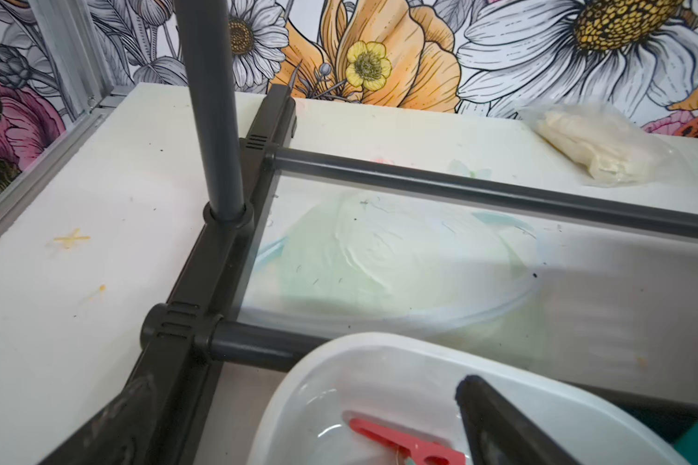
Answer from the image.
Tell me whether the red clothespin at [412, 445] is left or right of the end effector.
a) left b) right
b)
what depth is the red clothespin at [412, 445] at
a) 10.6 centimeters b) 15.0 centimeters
b)
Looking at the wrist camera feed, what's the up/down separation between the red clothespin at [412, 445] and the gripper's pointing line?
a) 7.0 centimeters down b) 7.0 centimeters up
a)
